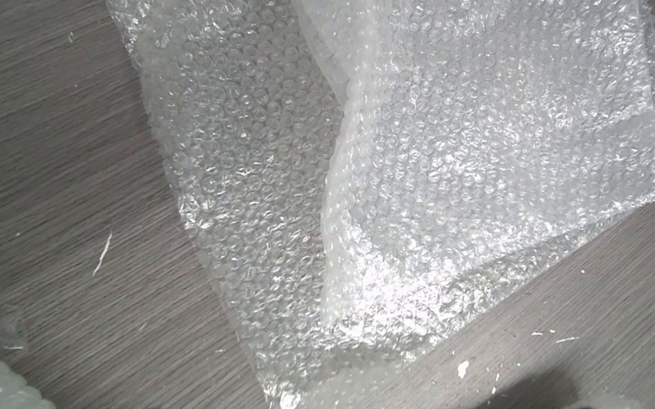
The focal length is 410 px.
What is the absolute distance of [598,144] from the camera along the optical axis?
1.044 ft

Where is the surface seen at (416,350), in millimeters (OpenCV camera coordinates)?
(62, 93, 277)

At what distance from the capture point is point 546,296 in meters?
0.301

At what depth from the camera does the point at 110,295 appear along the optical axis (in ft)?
0.818

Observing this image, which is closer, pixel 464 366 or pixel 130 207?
pixel 130 207

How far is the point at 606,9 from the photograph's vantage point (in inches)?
11.80

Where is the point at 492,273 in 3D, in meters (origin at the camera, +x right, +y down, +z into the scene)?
(0.122, 0.047, 0.294)

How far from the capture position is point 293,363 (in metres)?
0.261

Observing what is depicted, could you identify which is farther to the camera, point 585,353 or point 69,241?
point 585,353

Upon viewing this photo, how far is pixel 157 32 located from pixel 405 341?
0.246 metres

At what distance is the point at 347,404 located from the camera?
0.871ft

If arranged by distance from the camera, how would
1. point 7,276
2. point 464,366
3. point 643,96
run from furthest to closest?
point 643,96
point 464,366
point 7,276

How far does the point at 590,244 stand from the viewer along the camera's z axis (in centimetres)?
31.4

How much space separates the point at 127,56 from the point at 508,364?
321 mm

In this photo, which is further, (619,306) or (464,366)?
(619,306)

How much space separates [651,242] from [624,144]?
0.272 feet

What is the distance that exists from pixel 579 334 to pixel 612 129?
157 millimetres

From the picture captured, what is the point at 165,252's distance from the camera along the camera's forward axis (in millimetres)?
257

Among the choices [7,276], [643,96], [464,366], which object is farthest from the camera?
[643,96]

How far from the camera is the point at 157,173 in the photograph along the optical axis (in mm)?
261

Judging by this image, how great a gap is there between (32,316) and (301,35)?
225 millimetres

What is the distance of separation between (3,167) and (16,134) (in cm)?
1.9

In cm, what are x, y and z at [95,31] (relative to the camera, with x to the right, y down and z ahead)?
(-14.1, -9.9, 26.5)
